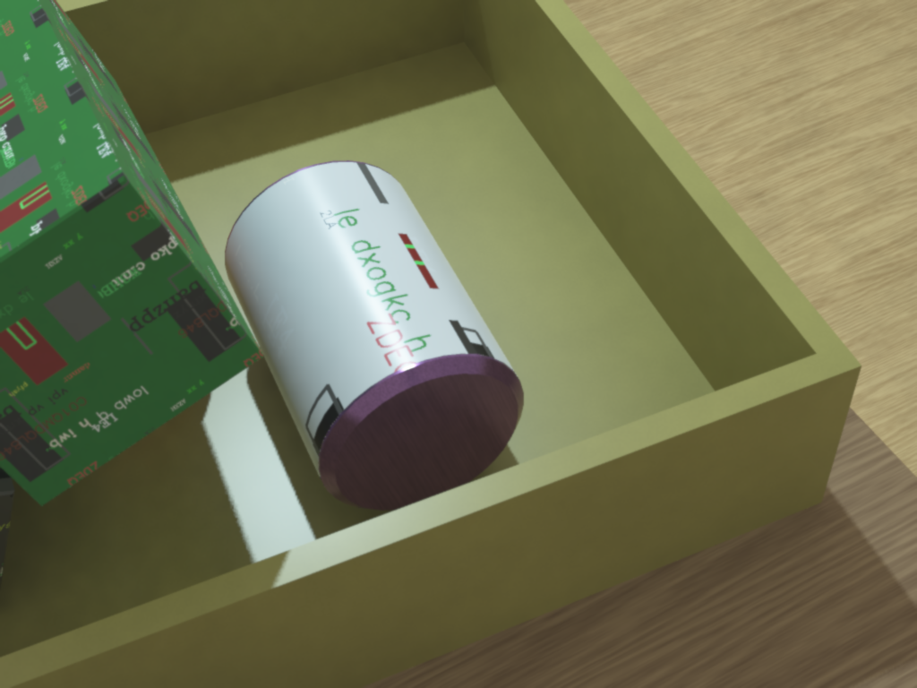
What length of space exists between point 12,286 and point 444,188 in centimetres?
27.6

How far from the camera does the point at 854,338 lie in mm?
1533

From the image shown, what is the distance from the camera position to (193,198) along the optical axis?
24.19 inches

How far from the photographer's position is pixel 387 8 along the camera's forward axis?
648 mm

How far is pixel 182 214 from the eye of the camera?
45.5 cm

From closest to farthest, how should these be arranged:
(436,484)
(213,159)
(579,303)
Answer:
(436,484)
(579,303)
(213,159)

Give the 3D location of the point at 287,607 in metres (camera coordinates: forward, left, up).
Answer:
(0.415, 0.049, -0.076)

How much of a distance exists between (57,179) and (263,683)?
0.17m

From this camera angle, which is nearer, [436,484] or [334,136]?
[436,484]

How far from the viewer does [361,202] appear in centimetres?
50.6

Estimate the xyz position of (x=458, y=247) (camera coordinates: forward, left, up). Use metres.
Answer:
(0.592, 0.000, 0.039)

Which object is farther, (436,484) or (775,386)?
(436,484)

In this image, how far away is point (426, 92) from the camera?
657 mm

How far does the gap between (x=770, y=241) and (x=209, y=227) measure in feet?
3.69

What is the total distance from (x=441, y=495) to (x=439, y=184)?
223 mm

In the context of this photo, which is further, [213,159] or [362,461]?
[213,159]

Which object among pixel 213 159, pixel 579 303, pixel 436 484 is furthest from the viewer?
pixel 213 159

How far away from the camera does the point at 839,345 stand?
18.05 inches

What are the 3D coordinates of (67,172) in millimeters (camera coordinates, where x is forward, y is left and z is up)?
(376, 102, 45)

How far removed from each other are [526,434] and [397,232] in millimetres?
90

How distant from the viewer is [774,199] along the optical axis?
65.90 inches

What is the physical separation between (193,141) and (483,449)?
22.8cm

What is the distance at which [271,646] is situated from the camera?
16.78 inches
